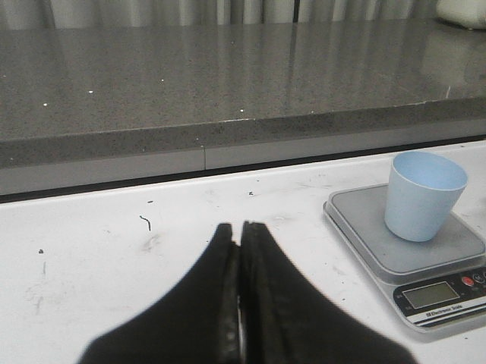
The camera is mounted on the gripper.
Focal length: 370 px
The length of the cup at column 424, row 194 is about one hundred millimetres.
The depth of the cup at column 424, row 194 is three hundred seventy-two millimetres.
